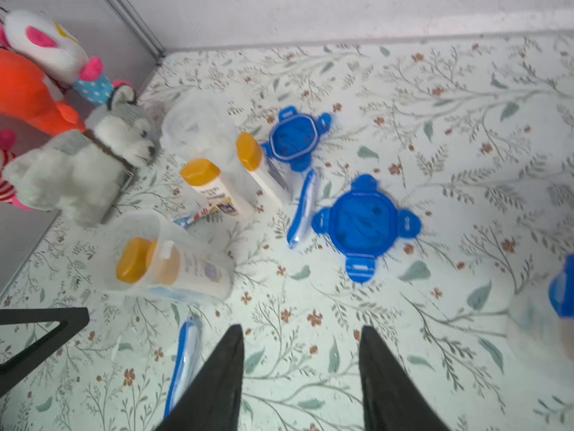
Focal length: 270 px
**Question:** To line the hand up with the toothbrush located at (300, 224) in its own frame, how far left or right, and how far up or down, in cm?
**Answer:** Left: 0.3 centimeters; down: 10.4 centimeters.

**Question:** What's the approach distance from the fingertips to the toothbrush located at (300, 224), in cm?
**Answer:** About 23.0 centimeters.

